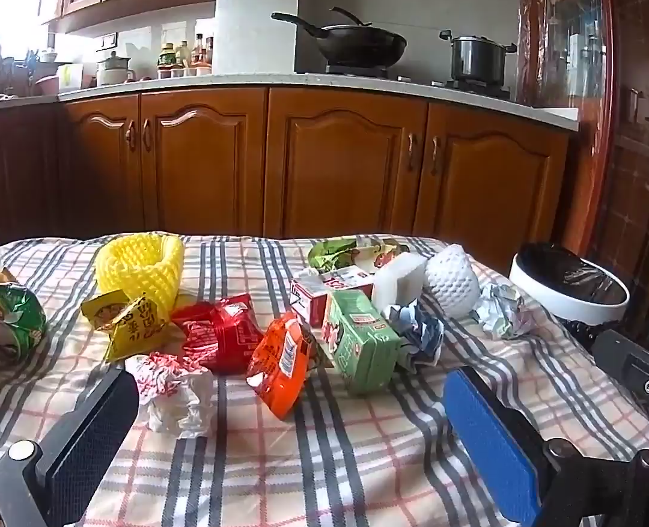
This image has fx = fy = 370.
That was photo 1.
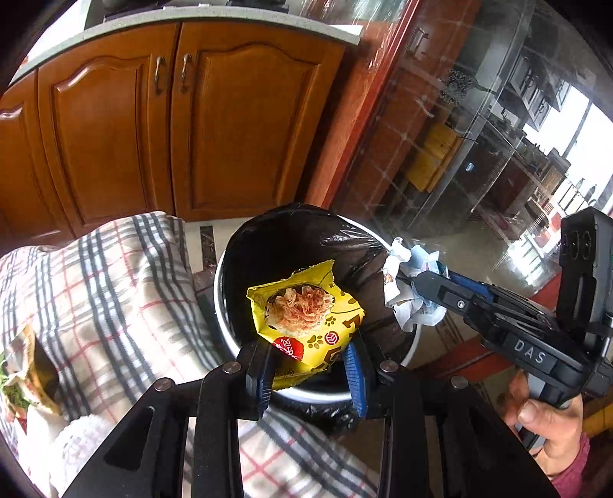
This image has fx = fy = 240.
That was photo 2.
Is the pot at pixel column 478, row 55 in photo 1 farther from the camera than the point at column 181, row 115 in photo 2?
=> Yes
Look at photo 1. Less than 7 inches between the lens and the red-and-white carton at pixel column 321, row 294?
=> No
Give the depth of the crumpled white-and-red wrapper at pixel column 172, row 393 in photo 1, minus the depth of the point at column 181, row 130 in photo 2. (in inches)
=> -11.1 inches
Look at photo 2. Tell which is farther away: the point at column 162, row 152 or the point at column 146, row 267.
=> The point at column 162, row 152
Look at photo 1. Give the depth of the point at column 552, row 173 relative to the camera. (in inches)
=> 33.4 inches
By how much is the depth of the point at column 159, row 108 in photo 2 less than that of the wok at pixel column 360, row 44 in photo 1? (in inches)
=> 22.1 inches
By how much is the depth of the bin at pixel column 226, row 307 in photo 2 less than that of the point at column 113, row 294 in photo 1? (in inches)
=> 2.6 inches
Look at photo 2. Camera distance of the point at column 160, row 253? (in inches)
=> 8.3 inches
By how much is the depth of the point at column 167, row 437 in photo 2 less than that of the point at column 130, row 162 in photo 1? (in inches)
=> 39.8 inches
